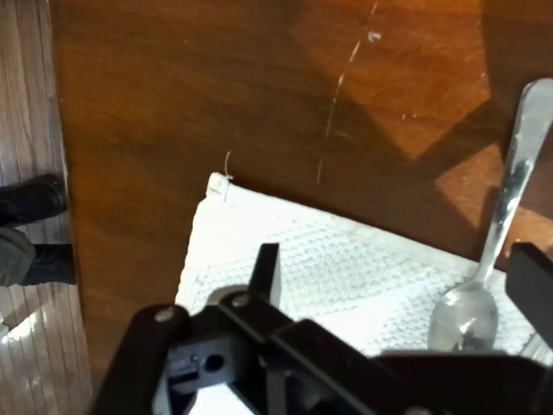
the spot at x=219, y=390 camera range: 25.9 centimeters
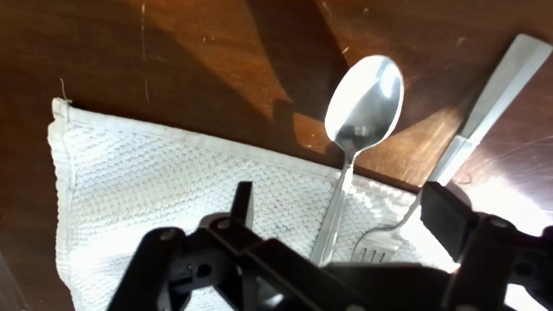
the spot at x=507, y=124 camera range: 16.4 centimeters
